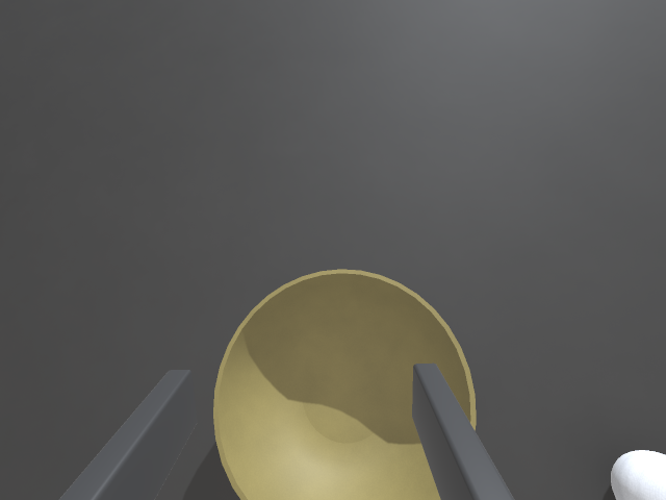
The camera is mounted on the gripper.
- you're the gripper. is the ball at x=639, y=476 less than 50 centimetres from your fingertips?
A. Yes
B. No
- A
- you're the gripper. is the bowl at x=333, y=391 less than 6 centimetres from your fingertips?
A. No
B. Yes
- A
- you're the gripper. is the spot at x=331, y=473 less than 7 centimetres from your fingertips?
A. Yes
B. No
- B
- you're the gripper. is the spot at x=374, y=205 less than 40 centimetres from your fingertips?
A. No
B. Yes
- B
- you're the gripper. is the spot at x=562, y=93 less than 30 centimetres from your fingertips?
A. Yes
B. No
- B
